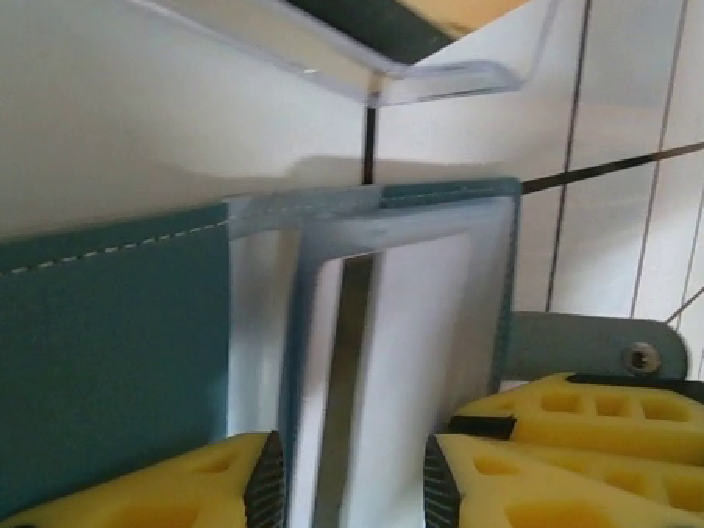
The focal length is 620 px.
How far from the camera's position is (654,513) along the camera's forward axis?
0.067 m

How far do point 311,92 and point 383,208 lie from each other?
29 mm

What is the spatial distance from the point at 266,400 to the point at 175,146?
50mm

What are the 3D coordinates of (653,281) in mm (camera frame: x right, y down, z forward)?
(153, 9, 314)

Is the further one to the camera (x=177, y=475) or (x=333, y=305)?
(x=333, y=305)

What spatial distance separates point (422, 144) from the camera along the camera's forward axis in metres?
0.138

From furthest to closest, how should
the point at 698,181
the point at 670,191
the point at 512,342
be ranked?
the point at 698,181 → the point at 670,191 → the point at 512,342

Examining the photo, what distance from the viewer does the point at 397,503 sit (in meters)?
0.146

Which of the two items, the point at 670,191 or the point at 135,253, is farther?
the point at 670,191

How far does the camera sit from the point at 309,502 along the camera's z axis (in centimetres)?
11.9

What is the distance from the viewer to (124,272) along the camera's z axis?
8.6 centimetres

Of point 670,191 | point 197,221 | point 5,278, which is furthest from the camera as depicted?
point 670,191

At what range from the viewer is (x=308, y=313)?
4.32 inches

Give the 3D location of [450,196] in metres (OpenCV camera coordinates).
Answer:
(0.023, -0.016, 0.145)

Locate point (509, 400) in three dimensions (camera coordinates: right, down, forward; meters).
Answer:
(0.040, 0.035, 0.158)

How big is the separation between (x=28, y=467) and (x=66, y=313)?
21 millimetres

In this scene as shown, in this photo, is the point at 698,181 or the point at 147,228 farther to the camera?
the point at 698,181

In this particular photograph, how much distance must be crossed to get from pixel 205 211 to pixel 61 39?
0.106 ft

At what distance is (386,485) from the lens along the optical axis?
0.140m

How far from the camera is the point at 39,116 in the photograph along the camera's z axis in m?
0.076

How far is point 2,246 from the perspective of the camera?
0.075m

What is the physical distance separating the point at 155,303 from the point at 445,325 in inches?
2.96

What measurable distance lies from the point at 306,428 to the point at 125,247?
49 millimetres
